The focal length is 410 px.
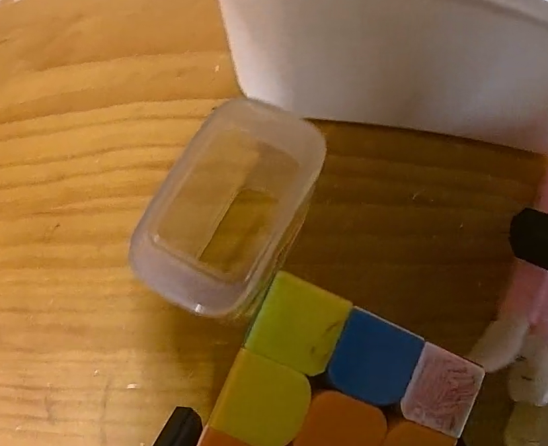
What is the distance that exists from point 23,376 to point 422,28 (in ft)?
0.567

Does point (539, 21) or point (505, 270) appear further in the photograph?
point (505, 270)

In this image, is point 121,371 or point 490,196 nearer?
point 121,371

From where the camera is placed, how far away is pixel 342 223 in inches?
5.67

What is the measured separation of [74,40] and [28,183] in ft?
0.244

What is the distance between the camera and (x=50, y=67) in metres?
0.163

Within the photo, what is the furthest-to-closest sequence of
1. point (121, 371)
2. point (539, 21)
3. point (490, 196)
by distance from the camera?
1. point (490, 196)
2. point (121, 371)
3. point (539, 21)

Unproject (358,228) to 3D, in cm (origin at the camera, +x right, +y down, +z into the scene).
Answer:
(3.0, 0.2, 14.4)

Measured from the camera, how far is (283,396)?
0.254 ft

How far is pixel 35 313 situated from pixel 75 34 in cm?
13.2

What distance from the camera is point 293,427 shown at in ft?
0.249

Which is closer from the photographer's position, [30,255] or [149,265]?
[149,265]

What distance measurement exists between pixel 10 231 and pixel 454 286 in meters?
0.176

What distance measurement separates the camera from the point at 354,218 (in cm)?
14.5

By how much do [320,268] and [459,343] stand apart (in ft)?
0.193

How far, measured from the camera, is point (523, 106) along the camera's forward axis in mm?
117

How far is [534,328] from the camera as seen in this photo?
113 mm

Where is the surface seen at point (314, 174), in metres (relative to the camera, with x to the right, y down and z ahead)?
(0.009, -0.011, 0.089)

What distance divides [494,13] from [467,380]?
87 millimetres

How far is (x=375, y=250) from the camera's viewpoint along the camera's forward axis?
142 millimetres

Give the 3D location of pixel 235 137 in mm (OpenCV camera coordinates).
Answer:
(-8, -19, 88)

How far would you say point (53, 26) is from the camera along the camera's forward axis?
0.559 feet

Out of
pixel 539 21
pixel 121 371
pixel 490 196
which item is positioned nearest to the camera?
pixel 539 21
